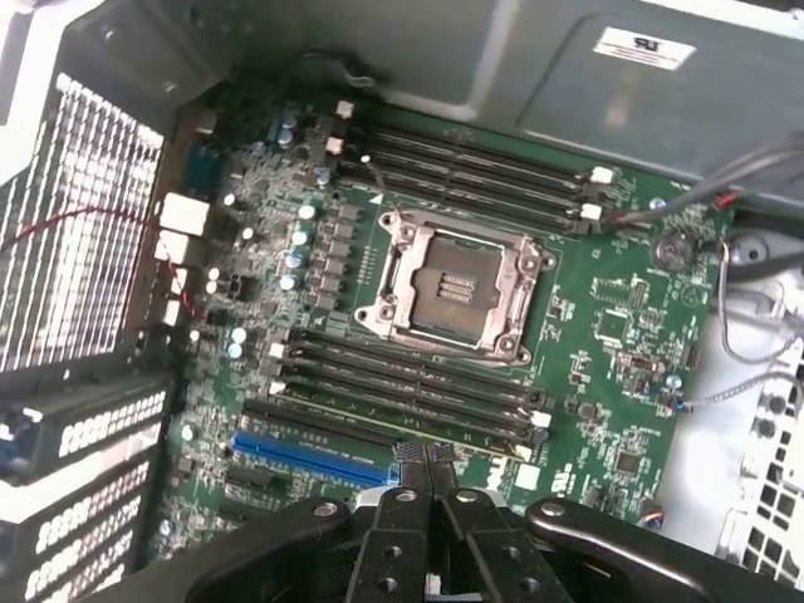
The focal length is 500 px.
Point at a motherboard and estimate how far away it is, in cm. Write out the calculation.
Pixel: (420, 282)
Endpoints: (193, 323), (694, 373)
Size in pixels = sqrt((694 - 193)^2 + (373 - 323)^2) = 503 px
True size ≈ 29.0 cm
Distance = focal length * true size / size in pixels = 500 * 29.0 / 503 = 28.8 cm
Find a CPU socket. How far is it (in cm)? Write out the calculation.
Pixel: (459, 279)
Endpoints: (383, 270), (528, 307)
Size in pixels = sqrt((528 - 383)^2 + (307 - 270)^2) = 150 px
True size ≈ 8.4 cm
Distance = focal length * true size / size in pixels = 500 * 8.4 / 150 = 28.0 cm
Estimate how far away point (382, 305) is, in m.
0.28
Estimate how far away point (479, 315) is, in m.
0.28
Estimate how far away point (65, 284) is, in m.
0.20
